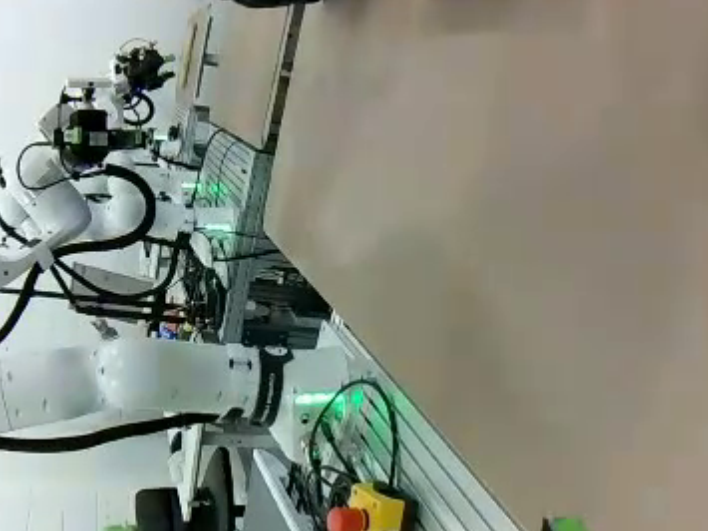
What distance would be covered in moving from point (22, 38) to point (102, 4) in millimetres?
524

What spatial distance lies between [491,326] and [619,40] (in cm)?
22.7

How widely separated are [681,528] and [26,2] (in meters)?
4.49

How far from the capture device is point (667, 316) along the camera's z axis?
0.37 metres

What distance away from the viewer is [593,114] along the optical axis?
44.9 centimetres

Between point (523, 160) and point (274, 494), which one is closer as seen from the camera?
point (523, 160)

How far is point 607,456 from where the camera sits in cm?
39.1

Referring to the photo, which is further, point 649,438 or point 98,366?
point 98,366

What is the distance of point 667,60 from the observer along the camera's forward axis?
1.268 ft

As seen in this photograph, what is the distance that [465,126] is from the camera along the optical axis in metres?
0.61

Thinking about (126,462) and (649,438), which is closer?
(649,438)

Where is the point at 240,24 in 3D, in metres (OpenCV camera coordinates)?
(-0.389, -0.849, 2.427)

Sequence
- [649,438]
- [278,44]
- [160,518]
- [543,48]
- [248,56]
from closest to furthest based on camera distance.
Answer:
[649,438] → [543,48] → [278,44] → [248,56] → [160,518]

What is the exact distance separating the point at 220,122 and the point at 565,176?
217.8cm

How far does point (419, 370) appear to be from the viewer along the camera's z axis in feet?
2.06

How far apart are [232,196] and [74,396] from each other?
1.28 metres

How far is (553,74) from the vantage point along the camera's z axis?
19.54 inches

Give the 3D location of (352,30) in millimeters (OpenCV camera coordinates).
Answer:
(-1, -315, 937)

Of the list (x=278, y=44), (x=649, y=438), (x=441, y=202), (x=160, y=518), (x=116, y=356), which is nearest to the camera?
(x=649, y=438)

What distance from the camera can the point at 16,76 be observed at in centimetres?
393.1

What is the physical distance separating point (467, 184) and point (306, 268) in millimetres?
424

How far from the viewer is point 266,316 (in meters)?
2.54

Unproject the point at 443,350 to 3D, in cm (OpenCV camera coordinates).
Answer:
(7.5, 7.0, 59.5)
